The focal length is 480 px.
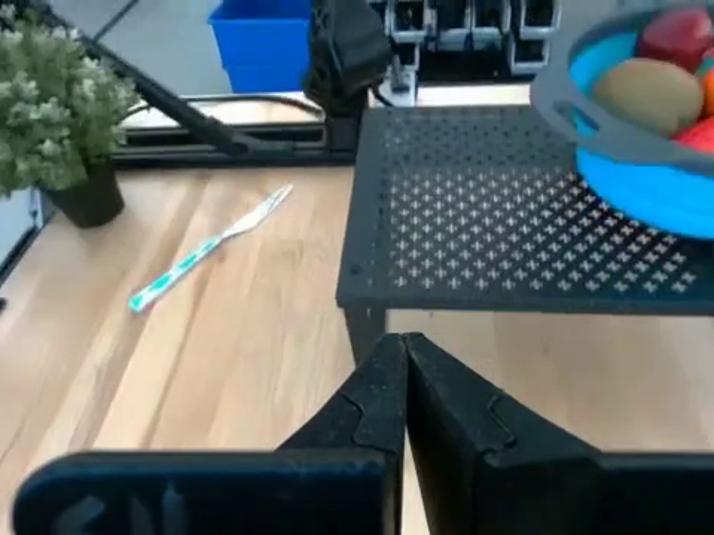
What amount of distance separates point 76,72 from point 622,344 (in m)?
0.559

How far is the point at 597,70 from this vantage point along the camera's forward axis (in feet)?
1.099

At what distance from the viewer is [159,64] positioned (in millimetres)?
2509

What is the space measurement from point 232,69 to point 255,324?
6.786ft

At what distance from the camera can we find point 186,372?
42.2 centimetres

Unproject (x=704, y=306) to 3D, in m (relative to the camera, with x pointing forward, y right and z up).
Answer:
(0.269, 0.196, -0.022)

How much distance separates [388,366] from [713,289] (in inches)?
10.77

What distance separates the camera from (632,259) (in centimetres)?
29.2

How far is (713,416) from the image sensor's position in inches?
14.22

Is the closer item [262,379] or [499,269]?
[499,269]

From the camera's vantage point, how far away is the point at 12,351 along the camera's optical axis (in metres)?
0.452

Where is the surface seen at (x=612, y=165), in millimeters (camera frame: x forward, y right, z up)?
(282, 150, 60)

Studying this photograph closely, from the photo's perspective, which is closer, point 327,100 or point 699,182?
point 699,182

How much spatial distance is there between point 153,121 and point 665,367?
673mm

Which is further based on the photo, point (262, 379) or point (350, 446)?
point (262, 379)

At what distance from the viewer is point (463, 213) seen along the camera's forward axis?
330 mm

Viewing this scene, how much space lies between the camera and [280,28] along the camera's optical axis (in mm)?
2029
